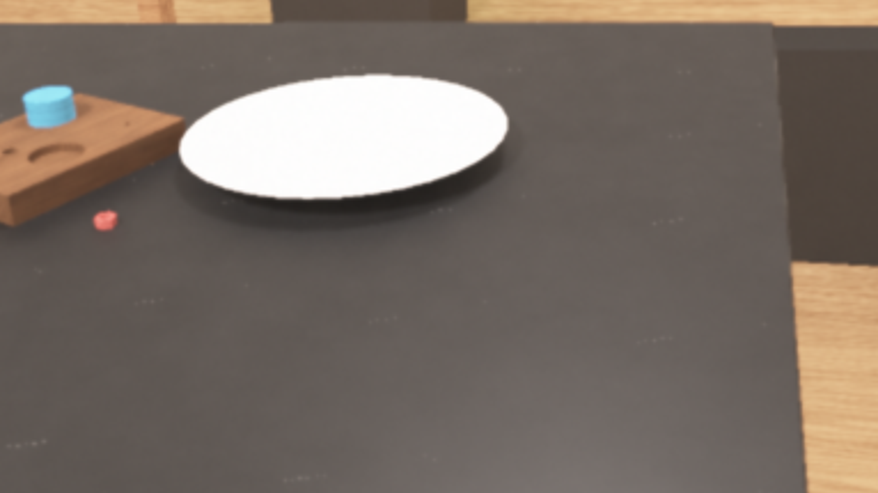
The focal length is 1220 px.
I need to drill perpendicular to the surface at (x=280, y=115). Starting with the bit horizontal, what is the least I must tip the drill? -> approx. 71°
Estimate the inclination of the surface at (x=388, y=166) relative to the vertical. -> approx. 88°
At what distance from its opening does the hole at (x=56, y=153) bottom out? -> approx. 7 millimetres
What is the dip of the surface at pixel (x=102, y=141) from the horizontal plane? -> approx. 2°
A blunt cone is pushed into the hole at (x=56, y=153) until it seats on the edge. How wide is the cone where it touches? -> approx. 45 millimetres
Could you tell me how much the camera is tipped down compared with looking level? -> approx. 27°
